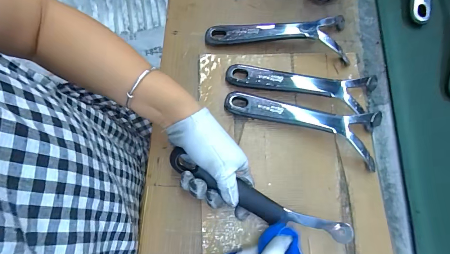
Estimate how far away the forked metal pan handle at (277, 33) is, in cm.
42.3
